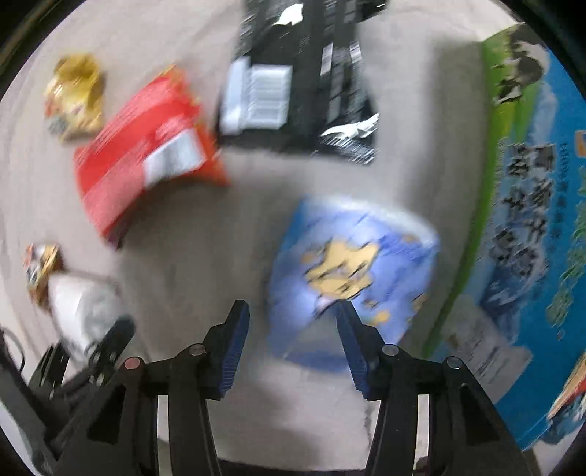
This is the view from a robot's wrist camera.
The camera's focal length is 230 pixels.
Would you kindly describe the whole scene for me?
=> The photo looks down on a pale surface with several shiny packets and wrapped items scattered across it, including red, black, gold and blue ones. Two dark gripper fingers reach in from the bottom, close to a blue packet with a yellow design. A large, colourful blue and green item runs along the right side, and some dark cables show at the lower left.
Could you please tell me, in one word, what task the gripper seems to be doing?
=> Grasping
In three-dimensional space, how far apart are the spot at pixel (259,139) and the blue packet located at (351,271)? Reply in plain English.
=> Around 84 mm.
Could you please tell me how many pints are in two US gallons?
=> 16 pints
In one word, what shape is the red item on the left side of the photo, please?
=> Rectangular
